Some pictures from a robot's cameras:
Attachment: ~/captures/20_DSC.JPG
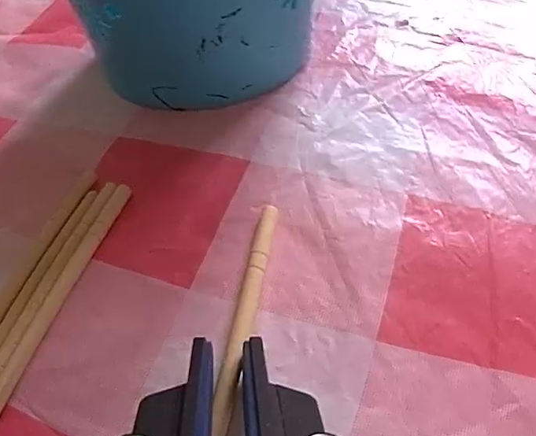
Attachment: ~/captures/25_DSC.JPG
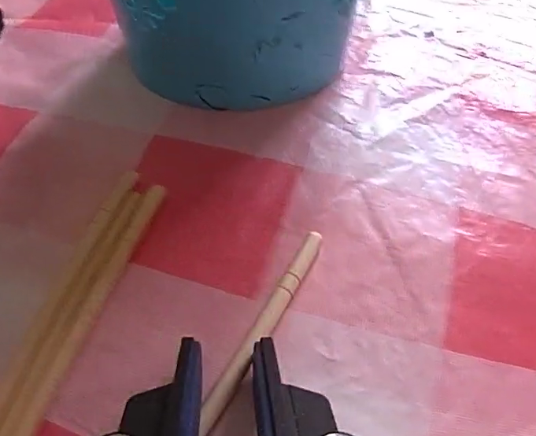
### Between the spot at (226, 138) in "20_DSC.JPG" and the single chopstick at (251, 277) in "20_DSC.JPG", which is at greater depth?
The spot at (226, 138) in "20_DSC.JPG"

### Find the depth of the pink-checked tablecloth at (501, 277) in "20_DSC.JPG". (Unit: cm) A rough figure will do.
14 cm

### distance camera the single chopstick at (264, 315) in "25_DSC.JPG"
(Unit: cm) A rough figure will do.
14 cm

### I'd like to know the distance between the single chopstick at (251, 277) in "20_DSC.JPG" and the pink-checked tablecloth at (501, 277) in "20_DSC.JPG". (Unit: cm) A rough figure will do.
8 cm

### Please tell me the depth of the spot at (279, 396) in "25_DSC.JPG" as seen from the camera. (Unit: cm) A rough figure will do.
9 cm

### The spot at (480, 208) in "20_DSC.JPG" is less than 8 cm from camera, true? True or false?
False

